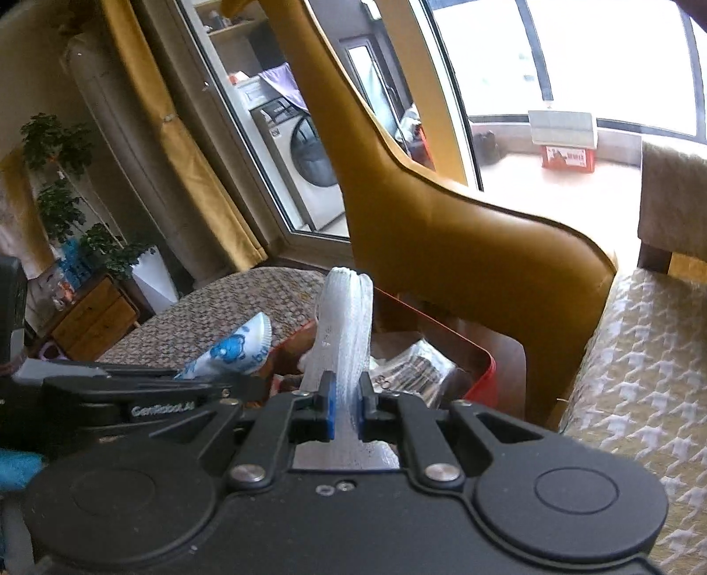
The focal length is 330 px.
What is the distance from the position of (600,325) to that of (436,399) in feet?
1.033

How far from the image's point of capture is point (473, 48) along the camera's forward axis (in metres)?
1.608

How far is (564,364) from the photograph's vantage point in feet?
1.553

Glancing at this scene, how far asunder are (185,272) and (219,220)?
1.761 ft

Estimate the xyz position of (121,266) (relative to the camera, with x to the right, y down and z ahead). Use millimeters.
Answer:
(-1246, -196, 1505)

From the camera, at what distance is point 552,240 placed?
46.4cm

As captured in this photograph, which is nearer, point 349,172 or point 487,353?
point 487,353

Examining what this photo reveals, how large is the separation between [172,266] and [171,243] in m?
0.195

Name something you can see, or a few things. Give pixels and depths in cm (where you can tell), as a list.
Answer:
- folded mesh (347, 327)
- mask (239, 350): 20.4 cm
- box (477, 376)

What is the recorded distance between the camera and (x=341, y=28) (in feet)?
5.568

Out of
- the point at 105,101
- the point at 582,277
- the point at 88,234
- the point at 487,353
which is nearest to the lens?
the point at 487,353

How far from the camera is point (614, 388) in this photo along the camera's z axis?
0.257m

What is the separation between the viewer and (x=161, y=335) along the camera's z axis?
60.6 centimetres

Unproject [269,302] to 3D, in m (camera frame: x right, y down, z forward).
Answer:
(-0.126, 0.001, 0.531)

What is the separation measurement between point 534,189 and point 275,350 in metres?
1.749

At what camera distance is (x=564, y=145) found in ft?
4.746

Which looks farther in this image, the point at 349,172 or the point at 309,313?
the point at 349,172

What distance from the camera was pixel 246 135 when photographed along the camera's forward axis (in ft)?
4.606
